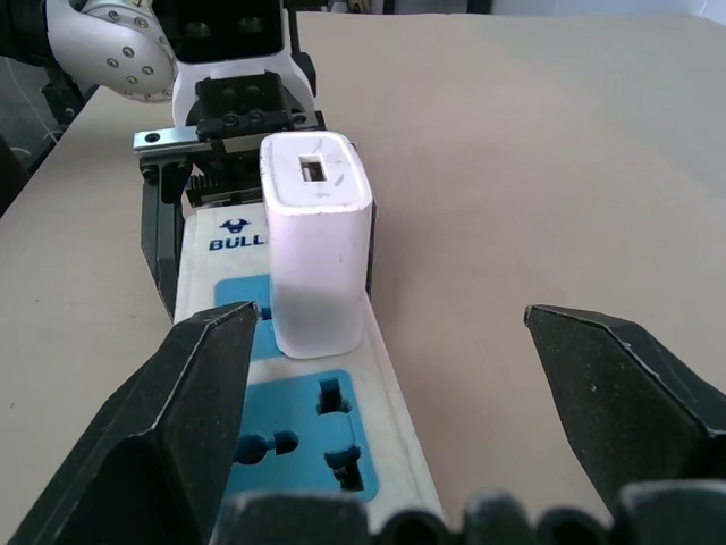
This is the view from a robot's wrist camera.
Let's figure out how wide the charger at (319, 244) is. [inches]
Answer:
Approximately 1.0 in
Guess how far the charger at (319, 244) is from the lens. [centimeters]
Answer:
Approximately 10.8 cm
